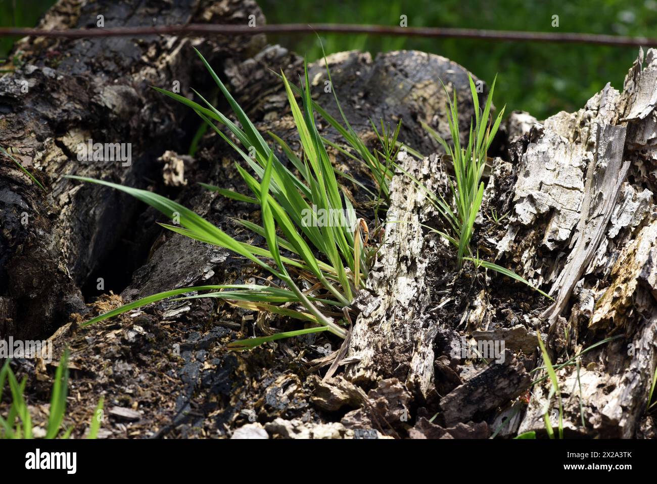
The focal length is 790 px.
How long is the bark piece at column 400, row 291, as best you can tell?
=> 174 millimetres
Width across the grass clump at column 280, row 219, please.
=> 249 millimetres
Hey, how wide's the bark piece at column 400, row 291?
=> 48 millimetres
